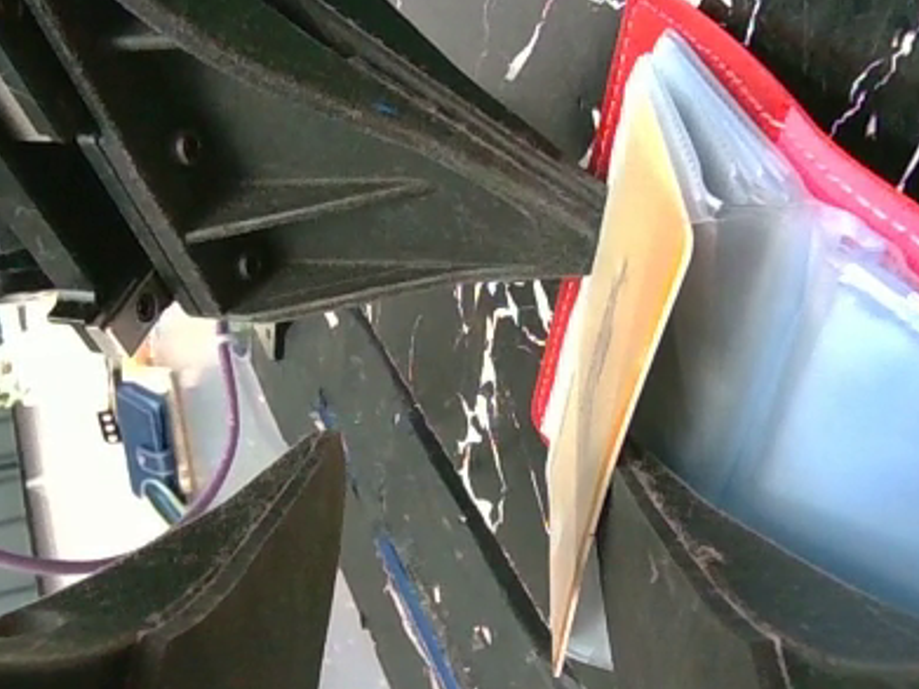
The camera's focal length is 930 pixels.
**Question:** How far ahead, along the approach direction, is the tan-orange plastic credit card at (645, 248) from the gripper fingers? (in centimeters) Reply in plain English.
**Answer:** Looking down the gripper's axis, the fingertips are behind the tan-orange plastic credit card at (645, 248) by 0.9 centimeters.

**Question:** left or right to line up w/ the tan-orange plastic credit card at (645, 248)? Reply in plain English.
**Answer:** The lateral correction needed for the tan-orange plastic credit card at (645, 248) is to the right.

